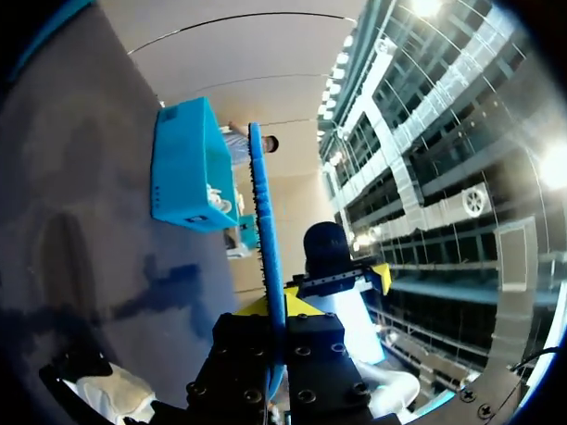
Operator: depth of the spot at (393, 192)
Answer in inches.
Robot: 212.7in
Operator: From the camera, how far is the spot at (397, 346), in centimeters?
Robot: 502.1cm
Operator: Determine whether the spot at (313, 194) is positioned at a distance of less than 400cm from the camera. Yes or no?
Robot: yes
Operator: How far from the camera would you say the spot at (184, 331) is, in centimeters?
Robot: 36.2cm
